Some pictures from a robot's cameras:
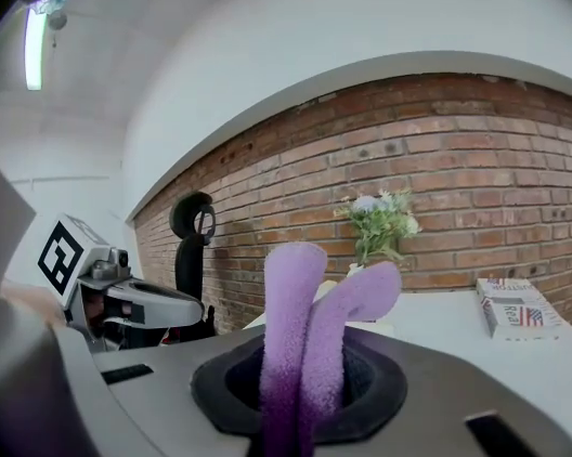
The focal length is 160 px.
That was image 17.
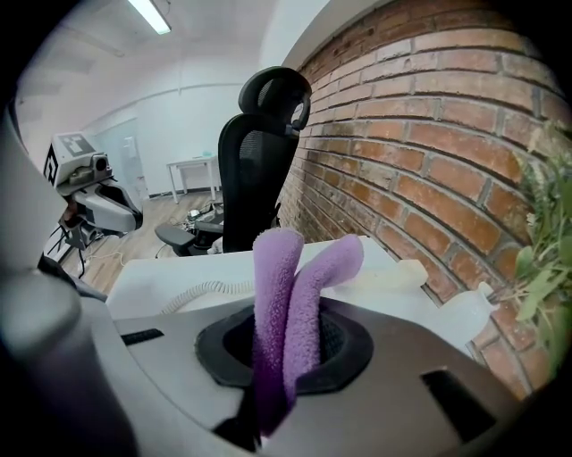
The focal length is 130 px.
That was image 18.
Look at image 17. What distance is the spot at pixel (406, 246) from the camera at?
Estimated at 410 millimetres.

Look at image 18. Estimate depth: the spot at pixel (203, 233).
685 millimetres or so.

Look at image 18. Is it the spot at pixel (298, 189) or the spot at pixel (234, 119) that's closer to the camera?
That's the spot at pixel (234, 119).

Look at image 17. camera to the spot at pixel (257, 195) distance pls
It's about 693 millimetres away.

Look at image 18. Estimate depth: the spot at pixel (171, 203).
It's 2112 millimetres away.

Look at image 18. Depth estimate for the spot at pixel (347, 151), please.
It's about 381 millimetres away.

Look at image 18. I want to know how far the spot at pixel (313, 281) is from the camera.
That's 71 millimetres.

